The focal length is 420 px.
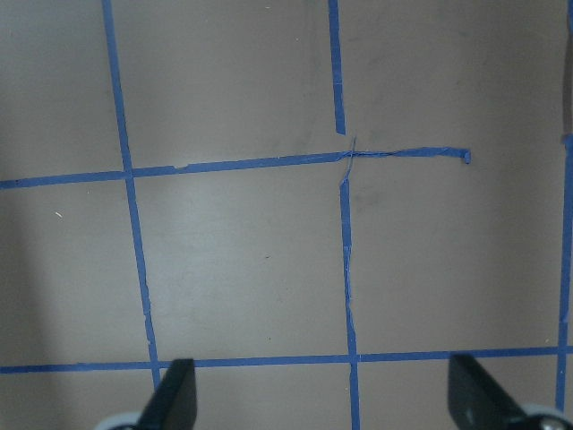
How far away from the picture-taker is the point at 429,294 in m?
0.485

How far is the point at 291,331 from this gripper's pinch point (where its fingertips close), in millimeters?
358

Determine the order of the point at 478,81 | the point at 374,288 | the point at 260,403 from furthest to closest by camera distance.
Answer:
1. the point at 260,403
2. the point at 374,288
3. the point at 478,81

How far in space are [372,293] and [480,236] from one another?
5.36 inches

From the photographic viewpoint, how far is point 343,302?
0.496 meters

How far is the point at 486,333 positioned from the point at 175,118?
43.7 centimetres

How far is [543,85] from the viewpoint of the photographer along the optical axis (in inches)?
16.92

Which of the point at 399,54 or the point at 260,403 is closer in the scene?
the point at 399,54

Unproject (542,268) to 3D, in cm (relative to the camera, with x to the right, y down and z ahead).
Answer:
(28.7, 5.8, 46.8)

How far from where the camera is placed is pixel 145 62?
458 mm

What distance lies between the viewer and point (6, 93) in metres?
0.478

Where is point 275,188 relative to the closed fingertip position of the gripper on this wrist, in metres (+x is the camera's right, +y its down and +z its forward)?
(-0.026, -0.090, 0.314)

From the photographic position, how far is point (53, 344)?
1.780 feet

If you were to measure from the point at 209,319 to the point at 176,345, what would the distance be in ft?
0.189

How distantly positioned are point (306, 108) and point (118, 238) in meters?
0.272

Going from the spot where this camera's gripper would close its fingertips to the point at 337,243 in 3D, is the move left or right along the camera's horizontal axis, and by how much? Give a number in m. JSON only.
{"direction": "right", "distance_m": 0.046}

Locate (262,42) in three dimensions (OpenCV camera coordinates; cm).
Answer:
(-2.7, -18.6, 44.4)

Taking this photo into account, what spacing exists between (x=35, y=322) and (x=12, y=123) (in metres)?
0.253

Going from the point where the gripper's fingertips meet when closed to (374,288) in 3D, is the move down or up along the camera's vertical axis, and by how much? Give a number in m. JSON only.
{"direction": "down", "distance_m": 0.027}

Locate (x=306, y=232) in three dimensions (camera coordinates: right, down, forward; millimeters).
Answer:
(22, 19, 482)

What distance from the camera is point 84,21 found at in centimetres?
45.4

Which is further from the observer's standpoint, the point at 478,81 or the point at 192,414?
the point at 478,81

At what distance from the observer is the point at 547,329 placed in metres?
0.481

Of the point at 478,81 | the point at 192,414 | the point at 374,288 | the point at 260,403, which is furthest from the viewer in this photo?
the point at 260,403

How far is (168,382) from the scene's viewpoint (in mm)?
127

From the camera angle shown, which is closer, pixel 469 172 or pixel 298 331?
pixel 469 172

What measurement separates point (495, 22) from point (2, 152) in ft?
1.869
